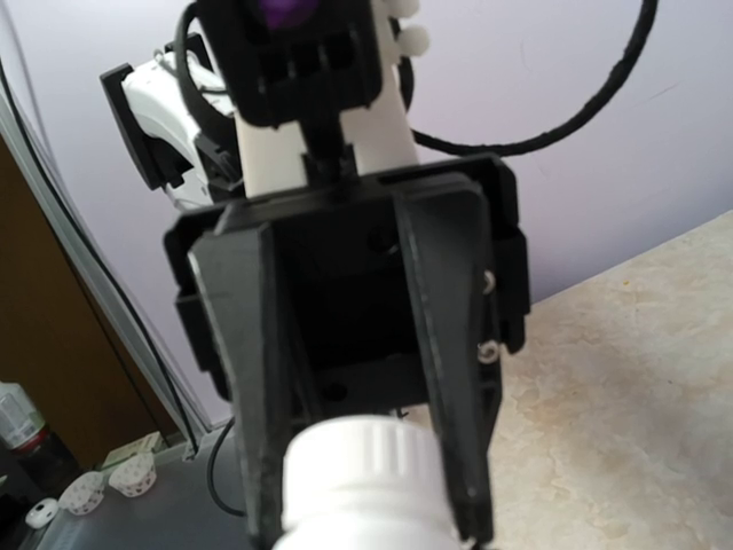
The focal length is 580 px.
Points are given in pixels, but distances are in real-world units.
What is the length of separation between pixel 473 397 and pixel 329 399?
7.4 centimetres

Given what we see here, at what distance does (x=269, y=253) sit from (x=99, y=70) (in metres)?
0.647

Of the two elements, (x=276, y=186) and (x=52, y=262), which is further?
(x=52, y=262)

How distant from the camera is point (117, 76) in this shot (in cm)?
43.1

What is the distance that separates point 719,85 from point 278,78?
0.805m

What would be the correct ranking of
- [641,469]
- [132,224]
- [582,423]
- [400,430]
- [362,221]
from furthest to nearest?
1. [132,224]
2. [582,423]
3. [641,469]
4. [362,221]
5. [400,430]

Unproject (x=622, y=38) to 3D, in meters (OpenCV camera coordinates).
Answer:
(0.336, -0.305, 0.683)

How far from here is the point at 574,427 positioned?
499 mm

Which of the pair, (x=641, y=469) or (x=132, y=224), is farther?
(x=132, y=224)

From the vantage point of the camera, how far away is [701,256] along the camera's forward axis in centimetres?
64.6

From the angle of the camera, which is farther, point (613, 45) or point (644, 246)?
point (644, 246)

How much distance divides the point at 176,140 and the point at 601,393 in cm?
43.0

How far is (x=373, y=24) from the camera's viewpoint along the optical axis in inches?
4.81

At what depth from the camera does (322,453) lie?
3.60 inches

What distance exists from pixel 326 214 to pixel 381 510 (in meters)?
0.083

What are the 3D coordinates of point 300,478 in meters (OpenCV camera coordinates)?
(-0.010, 0.033, 0.091)

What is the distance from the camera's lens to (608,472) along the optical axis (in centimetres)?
43.2

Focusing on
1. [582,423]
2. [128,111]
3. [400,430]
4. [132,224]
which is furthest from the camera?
[132,224]

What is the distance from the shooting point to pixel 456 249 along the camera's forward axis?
129 mm

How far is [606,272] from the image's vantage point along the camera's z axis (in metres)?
0.724

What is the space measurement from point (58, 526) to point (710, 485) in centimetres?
79.1

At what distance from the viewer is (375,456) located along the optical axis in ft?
0.291

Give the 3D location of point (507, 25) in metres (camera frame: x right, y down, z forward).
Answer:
(0.180, -0.306, 0.673)
